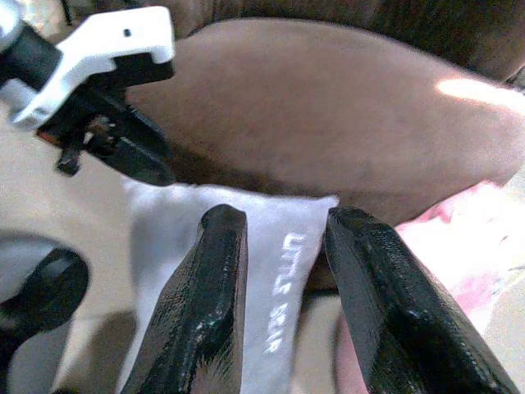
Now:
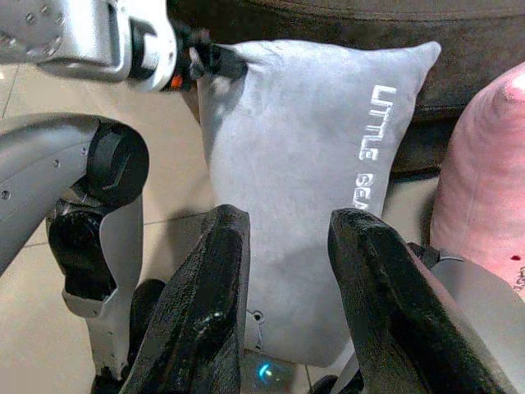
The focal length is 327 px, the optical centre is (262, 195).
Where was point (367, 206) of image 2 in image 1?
[276, 336]
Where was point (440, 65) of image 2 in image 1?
hidden
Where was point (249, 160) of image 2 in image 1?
hidden
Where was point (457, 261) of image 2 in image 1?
out of view
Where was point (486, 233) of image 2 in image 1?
hidden
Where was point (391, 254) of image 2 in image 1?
on the gripper
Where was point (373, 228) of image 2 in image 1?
on the gripper
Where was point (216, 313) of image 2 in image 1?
on the gripper
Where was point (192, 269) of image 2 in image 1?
on the gripper
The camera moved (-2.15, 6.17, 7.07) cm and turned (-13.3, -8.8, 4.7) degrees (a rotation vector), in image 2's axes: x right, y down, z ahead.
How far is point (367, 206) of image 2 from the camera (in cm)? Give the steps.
Same point in image 1: (276, 336)
Lens distortion: small
With the camera's turn undone = (276, 336) rotated by (13.3, 8.8, -4.7) degrees = (333, 251)
Parallax in y = 251 - 206 = 45 px
Pixels from centre = 251 - 195 = 56 px
Depth = (focal length × move down - pixels from centre × move ahead) / parallax = (327 × 6.17 - 56 × 7.07) / 45 = (2017.59 - 395.92) / 45 = 1621.67 / 45 = 36.0 cm
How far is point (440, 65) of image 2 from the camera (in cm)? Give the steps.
Same point in image 1: hidden, so can't triangulate
Depth ≈ 36.8 cm
